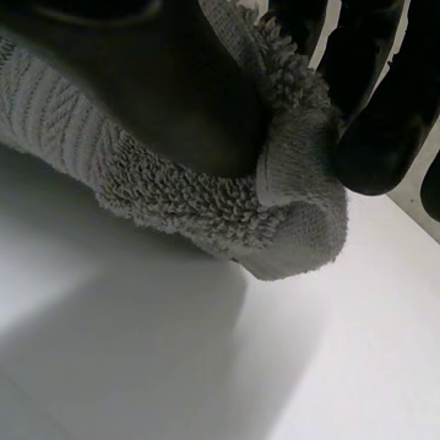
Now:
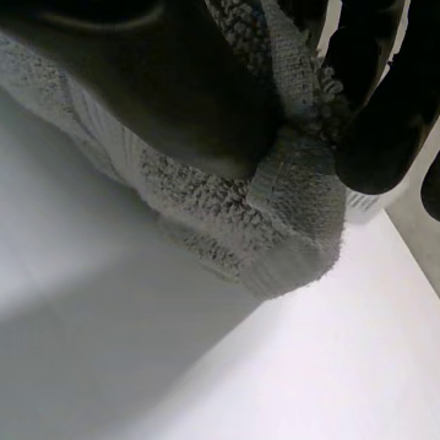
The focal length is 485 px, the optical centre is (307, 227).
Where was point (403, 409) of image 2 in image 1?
out of view
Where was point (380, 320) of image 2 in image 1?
[424, 297]
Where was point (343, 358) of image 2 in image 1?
[408, 347]
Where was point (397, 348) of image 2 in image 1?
out of view
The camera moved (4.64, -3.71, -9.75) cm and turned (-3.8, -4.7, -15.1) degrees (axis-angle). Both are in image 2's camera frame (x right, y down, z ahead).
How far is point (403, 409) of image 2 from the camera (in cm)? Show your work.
In image 1: out of view, so can't triangulate
Depth by eye ≈ 49.0 cm
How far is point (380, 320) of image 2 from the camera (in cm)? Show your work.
In image 1: (424, 297)
Lens distortion: small
With the camera's turn undone = (424, 297) rotated by (3.8, 4.7, 15.1) degrees = (447, 300)
Shift in x = 447 - 380 = 67 px
Pixels from centre = 447 - 307 = 140 px
Depth = (focal length × move right - pixels from centre × move ahead) / shift = (485 × 4.64 - 140 × (-9.75)) / 67 = (2250.4 - (-1365)) / 67 = 3615.4 / 67 = 54.0 cm
